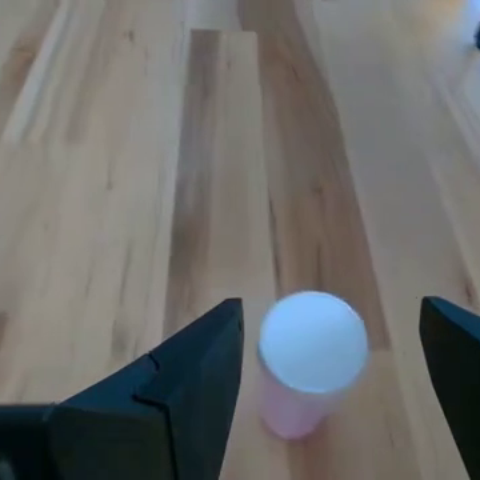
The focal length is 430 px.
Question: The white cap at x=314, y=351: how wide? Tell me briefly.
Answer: I'd estimate 2.6 cm.

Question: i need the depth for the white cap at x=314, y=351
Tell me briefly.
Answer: 10.2 cm, roughly.

